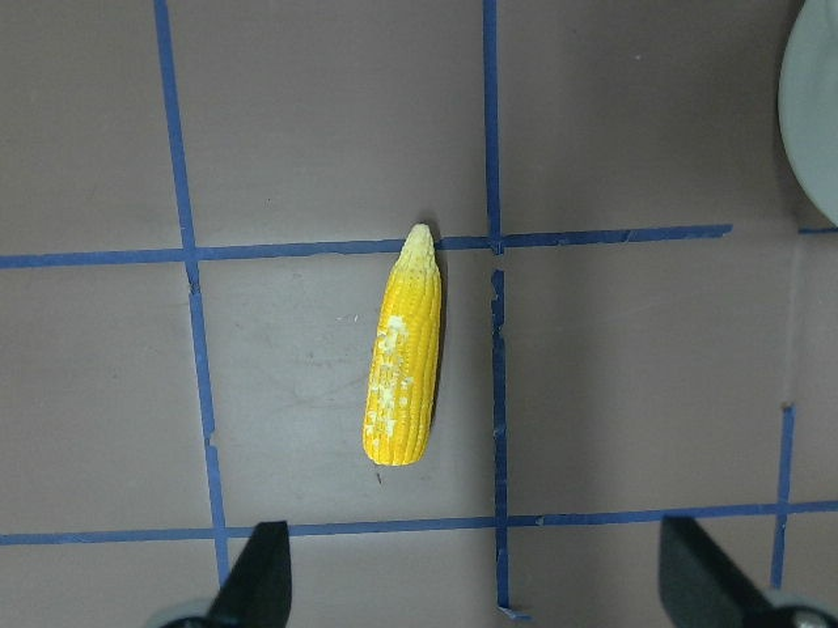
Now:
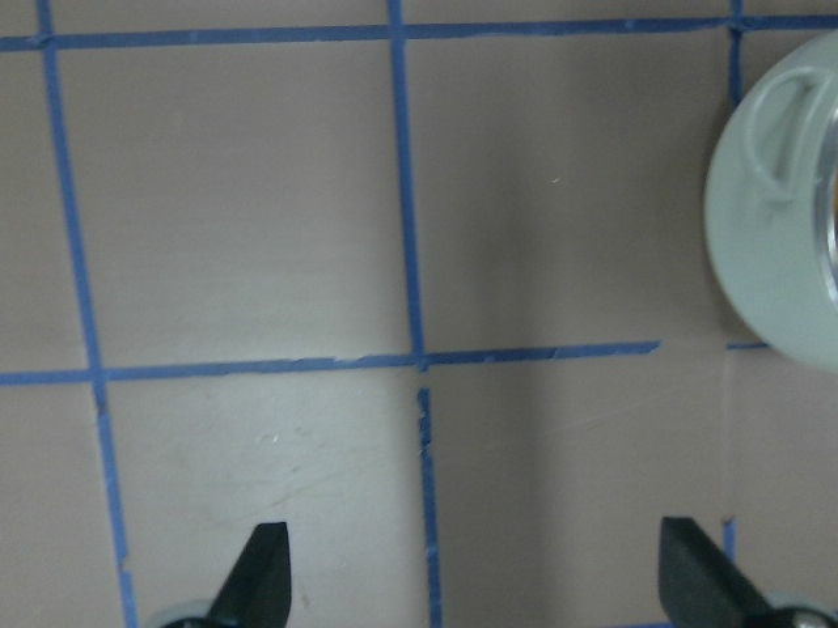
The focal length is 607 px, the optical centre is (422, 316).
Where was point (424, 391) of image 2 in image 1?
[499, 273]
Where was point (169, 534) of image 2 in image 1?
[255, 409]
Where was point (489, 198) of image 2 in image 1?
[566, 81]
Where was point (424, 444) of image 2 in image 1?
[497, 325]
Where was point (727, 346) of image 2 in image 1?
[798, 230]
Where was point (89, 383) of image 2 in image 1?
[183, 263]
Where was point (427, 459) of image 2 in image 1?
[500, 341]
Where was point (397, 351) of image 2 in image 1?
[475, 233]
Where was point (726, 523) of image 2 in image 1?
[785, 410]
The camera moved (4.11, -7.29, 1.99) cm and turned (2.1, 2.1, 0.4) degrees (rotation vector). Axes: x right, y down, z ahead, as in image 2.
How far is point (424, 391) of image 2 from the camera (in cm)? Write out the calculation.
Same point in image 1: (499, 273)
Lens distortion: small
Without the rotation = (499, 273) rotated by (-2.1, -2.1, -0.4) degrees = (476, 295)
Shift in y = 295 − 391 = -96 px
Pixels from centre = 295 − 316 = -21 px
Depth = (focal length × move down − pixels from centre × move ahead) ÷ shift = (607 × (-7.29) − (-21) × 1.99) ÷ (-96) = (-4425.03 − (-41.79)) ÷ (-96) = -4383.24 ÷ (-96) = 45.7 cm
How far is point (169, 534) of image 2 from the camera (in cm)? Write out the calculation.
Same point in image 1: (255, 409)
Lens distortion: small
Without the rotation = (255, 409) rotated by (-2.1, -2.1, -0.4) degrees = (230, 434)
Shift in y = 434 − 534 = -100 px
Pixels from centre = 434 − 316 = 118 px
Depth = (focal length × move down − pixels from centre × move ahead) ÷ shift = (607 × (-7.29) − 118 × 1.99) ÷ (-100) = (-4425.03 − 234.82) ÷ (-100) = -4659.85 ÷ (-100) = 46.6 cm
